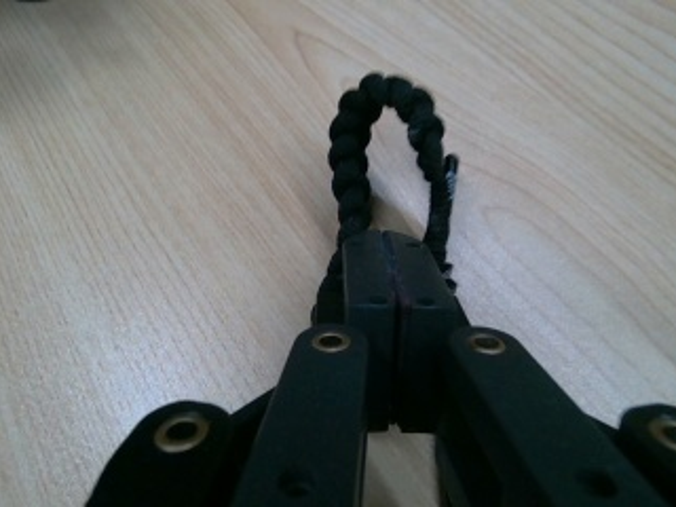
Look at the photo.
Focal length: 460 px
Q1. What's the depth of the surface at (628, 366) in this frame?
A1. 0.103 m

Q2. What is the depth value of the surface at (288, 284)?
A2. 0.119 m

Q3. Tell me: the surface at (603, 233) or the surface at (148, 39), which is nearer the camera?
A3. The surface at (603, 233)

